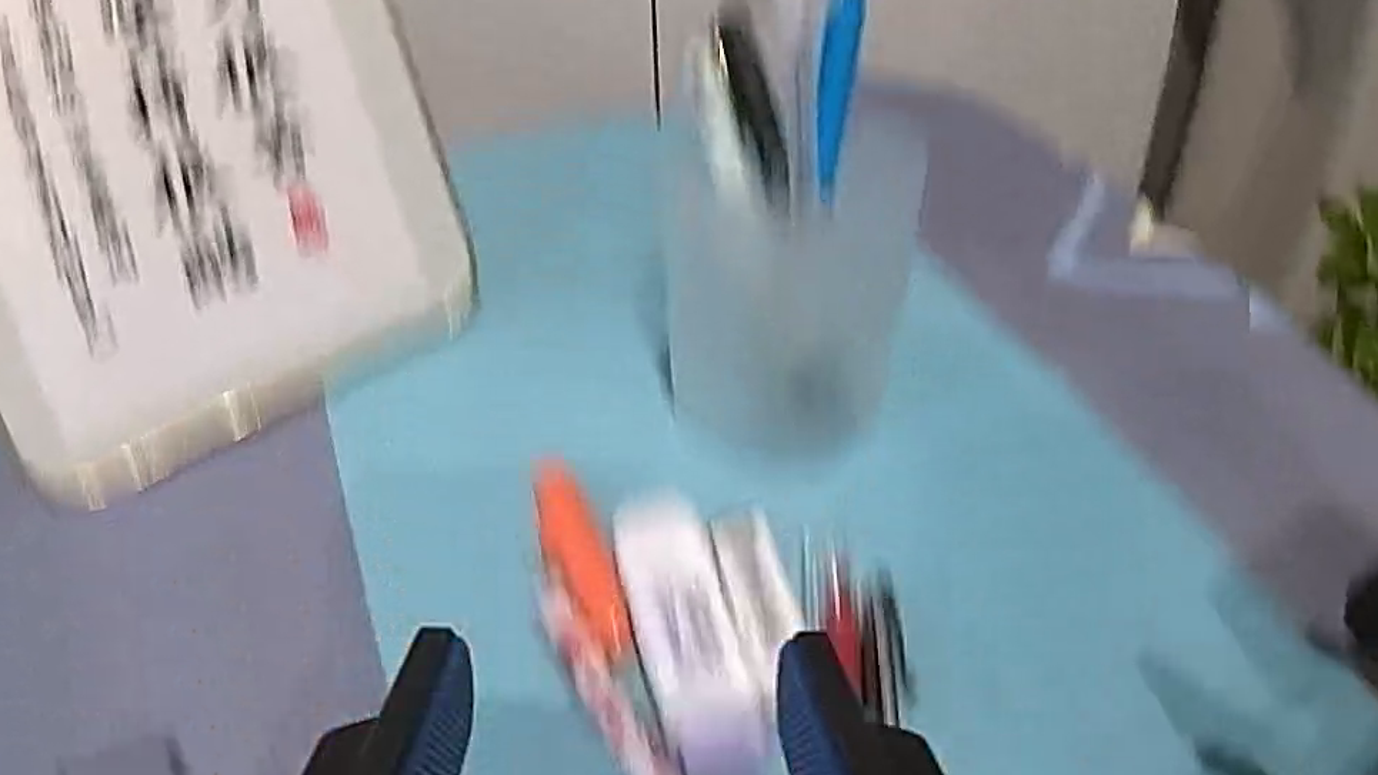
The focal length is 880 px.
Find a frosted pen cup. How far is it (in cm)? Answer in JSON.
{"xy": [778, 301], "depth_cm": 23.3}
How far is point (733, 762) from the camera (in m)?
0.193
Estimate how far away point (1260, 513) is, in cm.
24.8
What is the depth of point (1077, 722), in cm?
20.1
